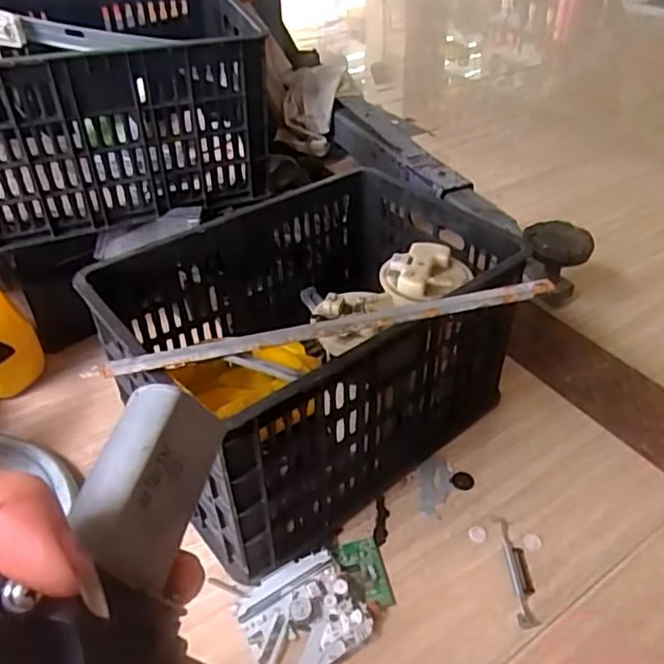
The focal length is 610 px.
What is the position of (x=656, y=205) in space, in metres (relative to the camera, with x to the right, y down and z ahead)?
(0.778, -0.305, 1.422)

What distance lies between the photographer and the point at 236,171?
100.7cm

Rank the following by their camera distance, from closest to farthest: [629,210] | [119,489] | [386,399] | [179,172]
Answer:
[119,489]
[386,399]
[179,172]
[629,210]

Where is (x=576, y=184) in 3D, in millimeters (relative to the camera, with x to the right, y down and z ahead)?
(632, -383, 1541)

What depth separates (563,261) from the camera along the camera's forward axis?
1039 millimetres

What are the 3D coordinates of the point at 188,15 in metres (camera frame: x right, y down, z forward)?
(-0.275, -0.606, 1.150)

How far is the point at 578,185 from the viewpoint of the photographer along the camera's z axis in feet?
5.035

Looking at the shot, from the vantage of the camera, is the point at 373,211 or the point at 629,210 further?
the point at 629,210

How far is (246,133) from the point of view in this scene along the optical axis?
0.972 meters

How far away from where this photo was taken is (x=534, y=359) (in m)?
1.057

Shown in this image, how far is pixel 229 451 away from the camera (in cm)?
59.0

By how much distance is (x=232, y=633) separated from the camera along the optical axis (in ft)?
2.309

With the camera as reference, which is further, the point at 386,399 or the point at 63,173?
the point at 63,173

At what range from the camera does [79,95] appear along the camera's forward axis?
801mm

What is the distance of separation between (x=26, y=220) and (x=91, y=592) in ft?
2.851

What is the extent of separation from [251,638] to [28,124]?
68.3 centimetres

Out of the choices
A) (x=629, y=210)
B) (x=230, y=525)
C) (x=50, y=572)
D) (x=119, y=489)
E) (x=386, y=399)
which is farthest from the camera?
(x=629, y=210)

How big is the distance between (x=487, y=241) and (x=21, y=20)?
2.392 ft

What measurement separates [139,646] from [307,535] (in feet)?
1.994

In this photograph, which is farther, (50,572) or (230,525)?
(230,525)

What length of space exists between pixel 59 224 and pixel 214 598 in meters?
0.579

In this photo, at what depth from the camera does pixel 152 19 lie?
3.707 ft

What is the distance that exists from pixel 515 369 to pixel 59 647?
893 mm
